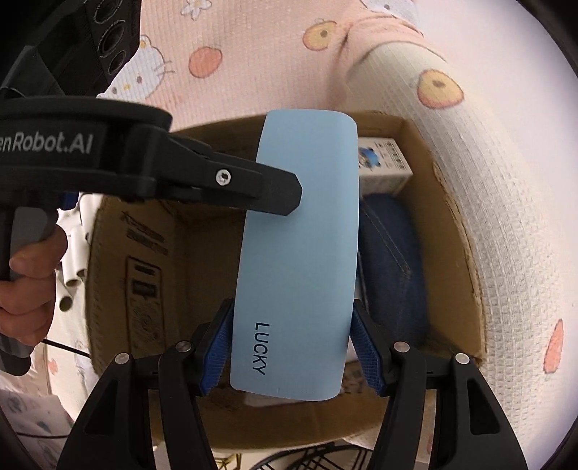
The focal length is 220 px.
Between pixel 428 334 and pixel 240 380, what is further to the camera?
pixel 428 334

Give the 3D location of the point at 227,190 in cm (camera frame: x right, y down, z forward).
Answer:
(-2.2, -1.9, 7.6)

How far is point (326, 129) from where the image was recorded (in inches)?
4.48

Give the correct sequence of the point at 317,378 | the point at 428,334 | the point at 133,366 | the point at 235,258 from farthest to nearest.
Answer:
the point at 235,258 > the point at 428,334 > the point at 317,378 > the point at 133,366

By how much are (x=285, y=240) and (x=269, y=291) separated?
0.03 metres

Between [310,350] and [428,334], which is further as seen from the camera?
[428,334]

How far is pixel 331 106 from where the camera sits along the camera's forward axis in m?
0.38

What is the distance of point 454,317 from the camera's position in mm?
147

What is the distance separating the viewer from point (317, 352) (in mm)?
98

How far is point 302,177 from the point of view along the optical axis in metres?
0.11

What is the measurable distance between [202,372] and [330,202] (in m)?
0.09

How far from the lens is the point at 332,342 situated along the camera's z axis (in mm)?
99

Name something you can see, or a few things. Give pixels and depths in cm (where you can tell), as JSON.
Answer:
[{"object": "wire basket", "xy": [318, 459]}, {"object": "open cardboard box", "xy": [145, 253]}, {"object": "long light-blue box marked LUCKY", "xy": [300, 235], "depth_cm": 10.6}, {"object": "pink cartoon blanket", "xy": [253, 54]}]

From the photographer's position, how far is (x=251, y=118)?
16.9cm

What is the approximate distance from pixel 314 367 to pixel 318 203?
0.08 meters

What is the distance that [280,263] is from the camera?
4.15 inches

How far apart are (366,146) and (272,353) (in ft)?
0.61

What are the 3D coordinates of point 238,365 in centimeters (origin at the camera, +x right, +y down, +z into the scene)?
(-2.6, 6.4, 10.1)
